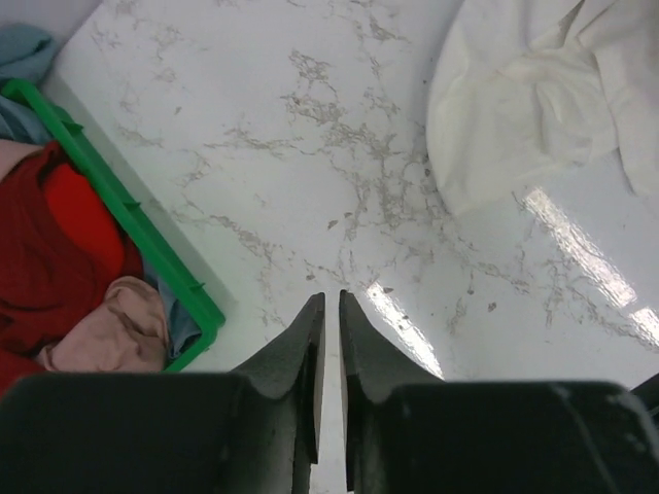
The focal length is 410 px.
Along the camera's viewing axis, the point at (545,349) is 39.5 centimetres out.
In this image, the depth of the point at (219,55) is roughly 45.7 centimetres.
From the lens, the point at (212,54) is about 45.9 centimetres away.
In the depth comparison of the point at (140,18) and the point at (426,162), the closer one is the point at (426,162).
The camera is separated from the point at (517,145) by 39.2 centimetres.
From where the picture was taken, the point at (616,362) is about 38.2 centimetres away.
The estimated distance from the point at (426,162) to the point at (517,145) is 8.8 centimetres.
